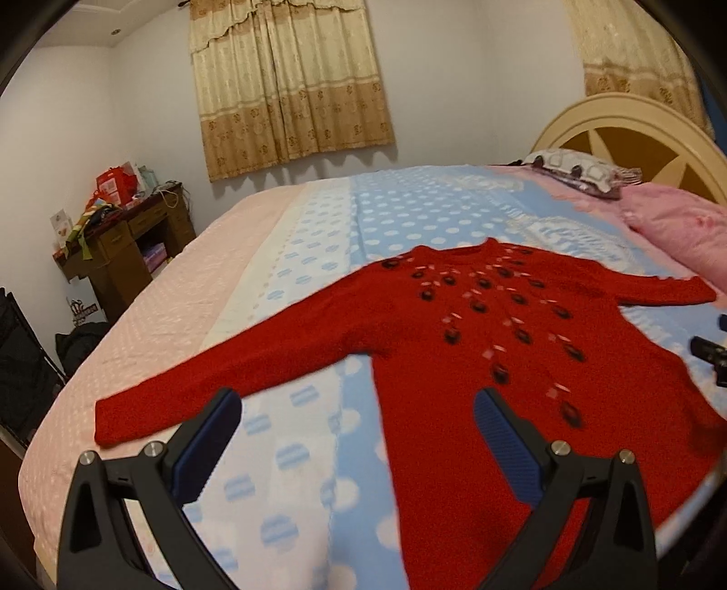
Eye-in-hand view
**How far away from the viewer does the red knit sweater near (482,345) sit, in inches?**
Approx. 11.0in

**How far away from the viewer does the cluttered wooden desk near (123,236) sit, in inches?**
Approx. 48.6in

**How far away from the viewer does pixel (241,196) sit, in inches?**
Approx. 81.9in

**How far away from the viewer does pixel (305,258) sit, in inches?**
Approx. 21.5in

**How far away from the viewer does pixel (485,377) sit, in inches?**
Approx. 9.5in

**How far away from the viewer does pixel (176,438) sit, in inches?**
Approx. 2.7in

